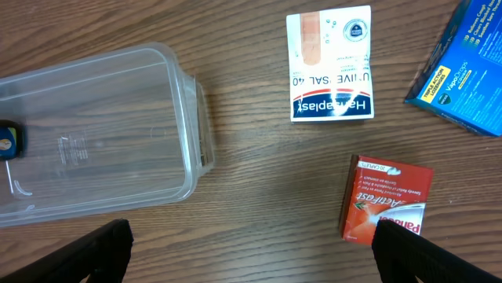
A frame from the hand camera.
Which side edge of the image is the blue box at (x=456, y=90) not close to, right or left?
left
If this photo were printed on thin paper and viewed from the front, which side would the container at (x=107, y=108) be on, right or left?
left
